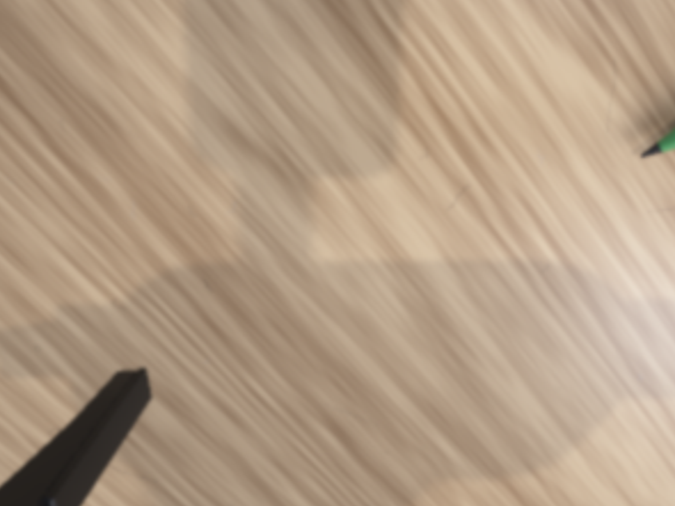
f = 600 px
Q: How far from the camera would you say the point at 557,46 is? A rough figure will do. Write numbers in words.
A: eleven centimetres
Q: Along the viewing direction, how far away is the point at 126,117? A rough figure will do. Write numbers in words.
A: thirteen centimetres
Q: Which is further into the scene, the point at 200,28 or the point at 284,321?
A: the point at 284,321
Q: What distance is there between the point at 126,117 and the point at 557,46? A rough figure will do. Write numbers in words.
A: nine centimetres
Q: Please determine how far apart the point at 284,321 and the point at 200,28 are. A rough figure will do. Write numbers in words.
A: six centimetres
